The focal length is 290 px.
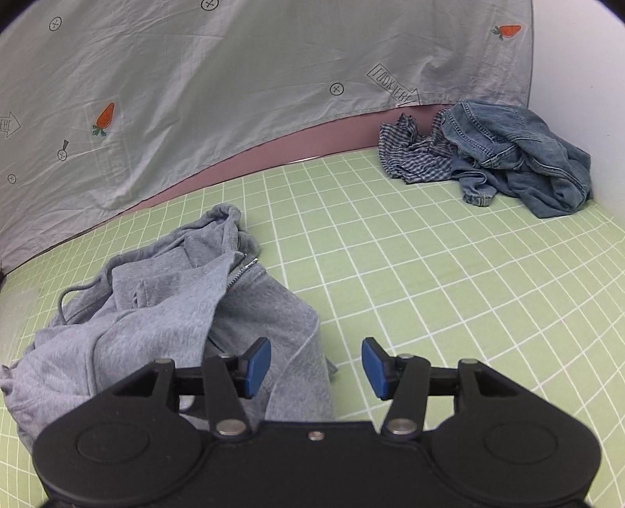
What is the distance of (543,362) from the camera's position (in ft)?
0.667

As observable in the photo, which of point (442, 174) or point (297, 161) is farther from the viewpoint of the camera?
point (297, 161)

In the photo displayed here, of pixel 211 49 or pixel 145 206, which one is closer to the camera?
pixel 211 49

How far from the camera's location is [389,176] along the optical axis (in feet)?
1.492

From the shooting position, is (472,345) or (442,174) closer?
(472,345)

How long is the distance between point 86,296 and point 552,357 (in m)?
0.507

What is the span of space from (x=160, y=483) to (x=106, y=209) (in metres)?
0.630

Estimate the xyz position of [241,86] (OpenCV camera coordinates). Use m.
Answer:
(-0.138, -0.328, 0.427)

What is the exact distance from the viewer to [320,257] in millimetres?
337

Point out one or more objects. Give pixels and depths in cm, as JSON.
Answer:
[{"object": "denim garment", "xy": [520, 156], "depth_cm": 36.4}, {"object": "checked cloth", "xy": [414, 156], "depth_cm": 47.9}]

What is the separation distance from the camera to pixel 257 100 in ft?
1.496

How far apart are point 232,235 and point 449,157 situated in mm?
390

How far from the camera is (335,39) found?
1.308 ft

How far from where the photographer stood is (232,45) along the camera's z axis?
1.172ft

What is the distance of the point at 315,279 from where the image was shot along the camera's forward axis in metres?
0.313

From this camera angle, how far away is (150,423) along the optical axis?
0.165 feet

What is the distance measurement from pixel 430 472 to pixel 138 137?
58.8cm

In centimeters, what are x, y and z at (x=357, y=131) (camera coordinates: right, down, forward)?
(7.5, -27.8, 52.8)
